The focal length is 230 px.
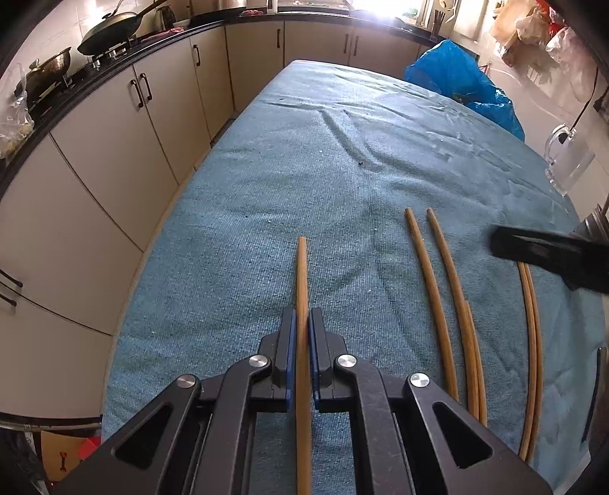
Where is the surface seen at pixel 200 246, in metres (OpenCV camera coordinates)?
(-0.067, -0.006, 0.143)

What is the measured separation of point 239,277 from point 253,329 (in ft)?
0.106

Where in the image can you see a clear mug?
(567, 160)

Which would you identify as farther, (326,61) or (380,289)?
(326,61)

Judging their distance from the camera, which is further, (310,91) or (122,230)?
(122,230)

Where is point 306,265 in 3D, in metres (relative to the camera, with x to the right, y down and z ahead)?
(0.002, 0.006, 0.141)

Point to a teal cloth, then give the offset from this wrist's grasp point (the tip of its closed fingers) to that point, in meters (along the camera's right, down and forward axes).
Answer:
(343,160), offset (0.036, -0.118, 0.061)

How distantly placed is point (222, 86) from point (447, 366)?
158.6 centimetres

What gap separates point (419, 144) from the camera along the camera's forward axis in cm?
22.0

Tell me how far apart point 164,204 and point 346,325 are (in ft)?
3.624

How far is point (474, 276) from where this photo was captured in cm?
14.7

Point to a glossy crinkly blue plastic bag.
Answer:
[457,76]

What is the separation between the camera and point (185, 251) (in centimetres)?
14.0

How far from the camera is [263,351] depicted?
8.8 centimetres

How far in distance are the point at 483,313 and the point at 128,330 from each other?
24.7 centimetres

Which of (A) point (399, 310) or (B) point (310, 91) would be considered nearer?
(A) point (399, 310)

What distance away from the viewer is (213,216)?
0.507ft

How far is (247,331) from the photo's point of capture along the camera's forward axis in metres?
0.121

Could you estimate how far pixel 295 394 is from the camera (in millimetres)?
107

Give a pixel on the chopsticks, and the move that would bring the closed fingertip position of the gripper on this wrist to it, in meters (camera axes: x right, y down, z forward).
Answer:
(432, 289), offset (0.087, -0.012, 0.006)

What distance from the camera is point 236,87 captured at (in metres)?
1.197
